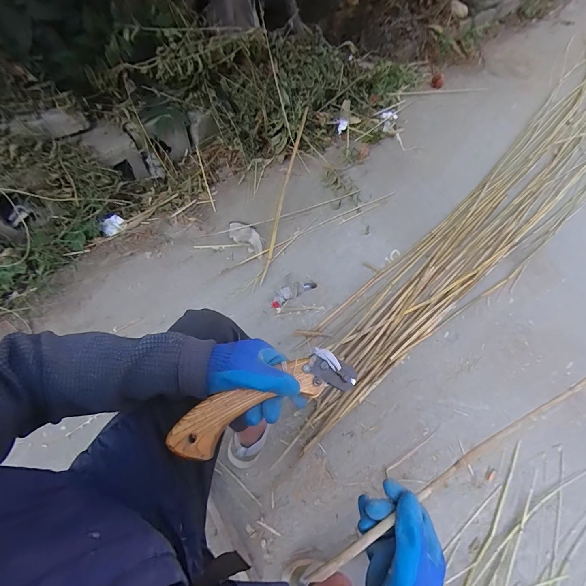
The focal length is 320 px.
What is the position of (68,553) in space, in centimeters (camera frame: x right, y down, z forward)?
(-15.6, 18.2, 22.3)

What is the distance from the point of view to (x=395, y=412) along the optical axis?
903 mm

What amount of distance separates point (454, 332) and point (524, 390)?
248mm

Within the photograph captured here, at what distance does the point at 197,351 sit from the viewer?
35.3 centimetres

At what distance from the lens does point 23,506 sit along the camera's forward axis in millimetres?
236

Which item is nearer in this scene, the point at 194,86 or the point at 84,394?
the point at 84,394

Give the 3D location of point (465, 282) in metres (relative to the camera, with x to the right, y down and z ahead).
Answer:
(0.584, -0.036, 1.088)

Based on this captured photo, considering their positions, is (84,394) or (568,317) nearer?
(84,394)

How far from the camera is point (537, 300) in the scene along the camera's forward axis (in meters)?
1.088

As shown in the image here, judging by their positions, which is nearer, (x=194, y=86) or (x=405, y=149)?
(x=194, y=86)

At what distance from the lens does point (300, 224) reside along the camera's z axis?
1177 mm

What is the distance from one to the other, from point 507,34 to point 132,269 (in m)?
2.416

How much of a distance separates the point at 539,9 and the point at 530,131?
45.94 inches

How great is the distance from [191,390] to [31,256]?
954mm

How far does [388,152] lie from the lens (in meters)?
1.390

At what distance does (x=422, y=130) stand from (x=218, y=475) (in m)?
1.601

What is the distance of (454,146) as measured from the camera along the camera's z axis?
1485 millimetres

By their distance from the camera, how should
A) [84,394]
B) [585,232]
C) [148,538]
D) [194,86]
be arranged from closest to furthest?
[148,538], [84,394], [194,86], [585,232]

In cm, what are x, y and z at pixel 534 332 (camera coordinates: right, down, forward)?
(78.0, 12.8, 103.5)

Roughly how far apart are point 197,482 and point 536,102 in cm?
212.6

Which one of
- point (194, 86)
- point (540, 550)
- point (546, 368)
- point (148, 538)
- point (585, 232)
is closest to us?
point (148, 538)

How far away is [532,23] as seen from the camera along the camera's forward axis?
75.75 inches

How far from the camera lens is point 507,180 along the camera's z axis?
131.3cm
